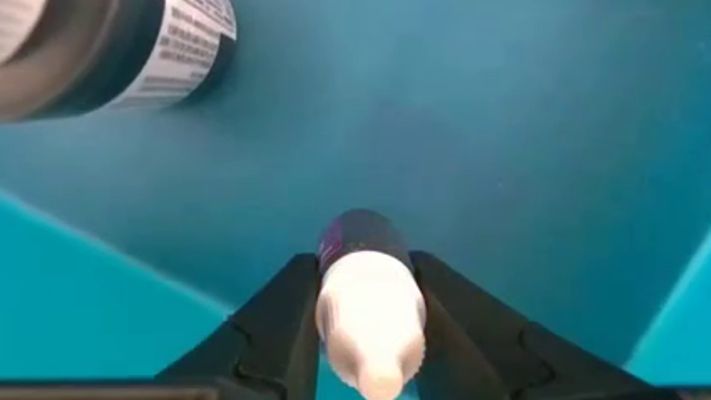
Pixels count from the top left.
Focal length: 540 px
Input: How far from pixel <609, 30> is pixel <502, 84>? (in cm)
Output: Somewhere around 3.0 centimeters.
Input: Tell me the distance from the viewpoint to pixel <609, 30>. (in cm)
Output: It's 14.0 centimeters away.
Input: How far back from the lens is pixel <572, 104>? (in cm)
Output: About 14.2 centimeters from the camera.
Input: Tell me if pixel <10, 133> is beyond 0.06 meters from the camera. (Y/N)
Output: Y
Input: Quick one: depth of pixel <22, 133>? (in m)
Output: 0.133 meters.
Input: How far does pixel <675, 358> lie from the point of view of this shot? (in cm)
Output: Maybe 14.4 centimeters.
